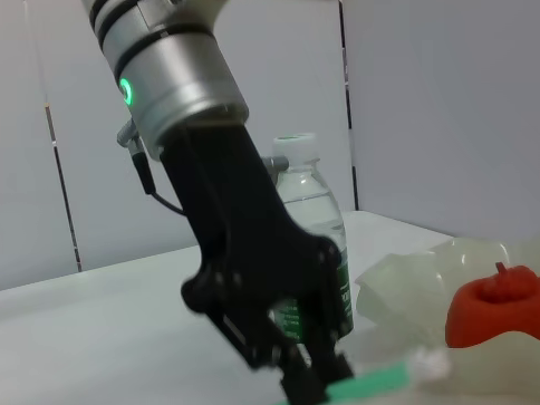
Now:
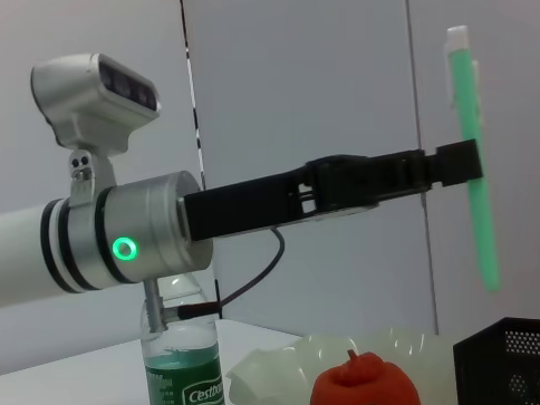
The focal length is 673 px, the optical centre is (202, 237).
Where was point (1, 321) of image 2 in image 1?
[134, 208]
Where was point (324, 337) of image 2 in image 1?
[469, 243]
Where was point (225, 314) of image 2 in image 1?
[361, 204]
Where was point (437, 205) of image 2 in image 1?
out of view
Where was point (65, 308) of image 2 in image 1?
hidden
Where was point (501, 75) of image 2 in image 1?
out of view
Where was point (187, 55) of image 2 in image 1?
out of view
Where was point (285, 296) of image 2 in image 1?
[428, 190]
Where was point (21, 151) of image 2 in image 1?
hidden
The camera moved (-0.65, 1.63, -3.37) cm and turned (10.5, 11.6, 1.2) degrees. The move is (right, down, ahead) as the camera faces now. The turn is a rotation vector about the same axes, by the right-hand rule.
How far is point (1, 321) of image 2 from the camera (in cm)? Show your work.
In image 1: (134, 208)
Lens distortion: small
With the camera's turn undone = (134, 208) rotated by (-10.5, -11.6, -1.2) degrees = (-10, 337)
Shift in y = 337 - 321 = 16 px
Pixels from centre = 337 - 237 = 100 px
Depth = (focal length * move down - pixels from centre * move ahead) / shift = (673 * 1.63 - 100 * (-3.37)) / 16 = (1096.99 - (-337)) / 16 = 1433.99 / 16 = 89.6 cm
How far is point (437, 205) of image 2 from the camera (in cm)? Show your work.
In image 1: out of view, so can't triangulate
Depth by eye ~ 65.9 cm
